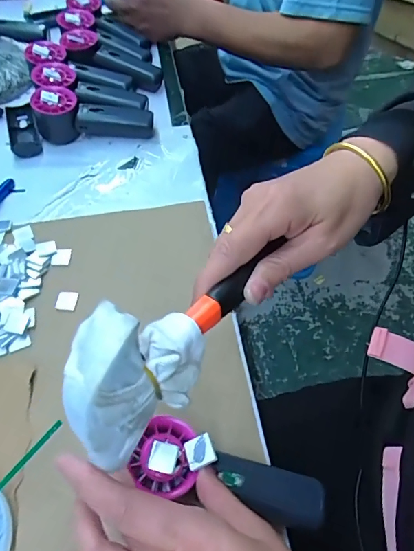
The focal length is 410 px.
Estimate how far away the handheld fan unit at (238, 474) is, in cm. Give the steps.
Edges: (137, 444), (321, 525)
True span ≈ 14.9 cm
Apparent span = sqrt((321 - 137)^2 + (525 - 444)^2) = 201 px
Depth = focal length * true span / apparent span = 410 * 14.9 / 201 = 30.4 cm
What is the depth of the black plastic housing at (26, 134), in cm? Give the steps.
Edges: (19, 106), (28, 158)
True span ≈ 7.4 cm
Apparent span = sqrt((28 - 19)^2 + (158 - 106)^2) = 53 px
Depth = focal length * true span / apparent span = 410 * 7.4 / 53 = 57.2 cm
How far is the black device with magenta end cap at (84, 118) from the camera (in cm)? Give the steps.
Edges: (34, 115), (152, 115)
True span ≈ 16.3 cm
Apparent span = 152 - 34 = 118 px
Depth = focal length * true span / apparent span = 410 * 16.3 / 118 = 56.6 cm
